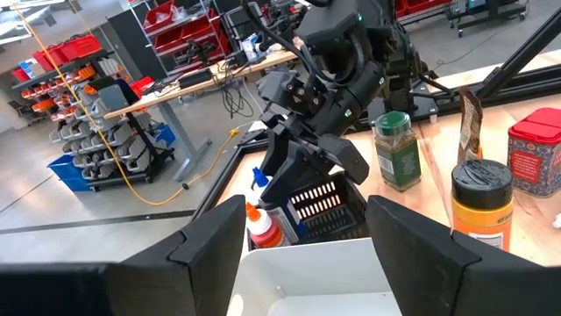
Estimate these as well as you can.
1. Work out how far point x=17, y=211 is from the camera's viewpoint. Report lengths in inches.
In camera coordinates, point x=17, y=211 has a depth of 130 in.
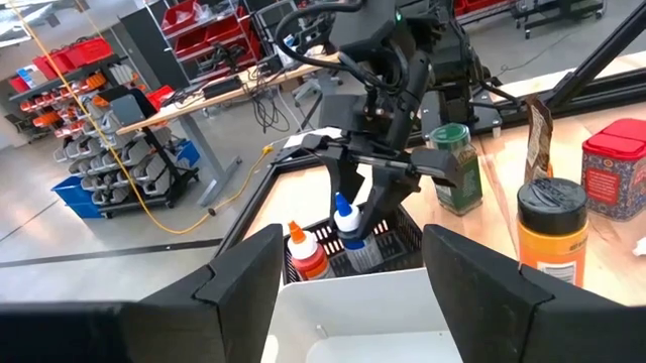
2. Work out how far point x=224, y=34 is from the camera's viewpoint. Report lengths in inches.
In camera coordinates, point x=224, y=34 has a depth of 156 in.
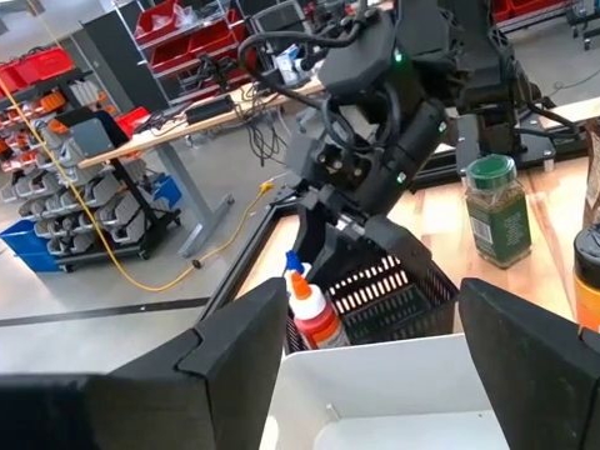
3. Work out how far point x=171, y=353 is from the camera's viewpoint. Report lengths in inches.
In camera coordinates, point x=171, y=353 has a depth of 3 in.
